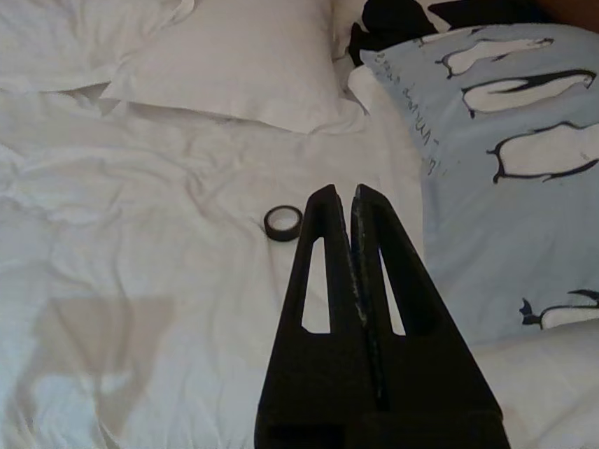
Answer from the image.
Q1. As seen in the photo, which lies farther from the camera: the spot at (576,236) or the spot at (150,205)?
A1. the spot at (150,205)

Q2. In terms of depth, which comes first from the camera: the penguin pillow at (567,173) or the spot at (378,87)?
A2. the penguin pillow at (567,173)

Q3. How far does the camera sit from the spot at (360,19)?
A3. 1.222m

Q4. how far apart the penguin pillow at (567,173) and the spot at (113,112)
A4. 0.804m

